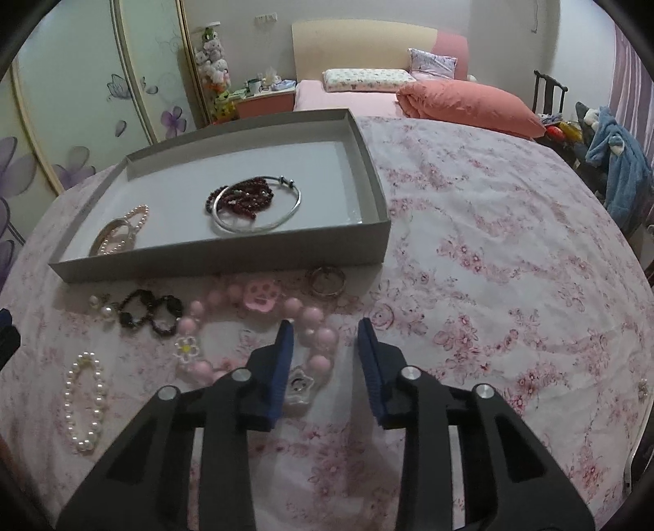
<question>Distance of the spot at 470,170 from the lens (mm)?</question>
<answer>225 millimeters.</answer>
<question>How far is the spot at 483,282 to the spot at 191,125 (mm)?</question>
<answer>2247 millimeters.</answer>
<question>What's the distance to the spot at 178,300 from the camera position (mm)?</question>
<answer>139 millimeters.</answer>
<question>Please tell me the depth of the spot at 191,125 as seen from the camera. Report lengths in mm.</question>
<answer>1620 millimeters.</answer>
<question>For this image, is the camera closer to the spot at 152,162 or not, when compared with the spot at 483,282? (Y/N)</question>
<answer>N.</answer>
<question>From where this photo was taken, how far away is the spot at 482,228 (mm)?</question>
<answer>172 millimeters.</answer>
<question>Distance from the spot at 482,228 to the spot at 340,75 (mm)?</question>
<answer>1787 millimeters.</answer>
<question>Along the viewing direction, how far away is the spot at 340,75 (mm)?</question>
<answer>1388 millimeters.</answer>
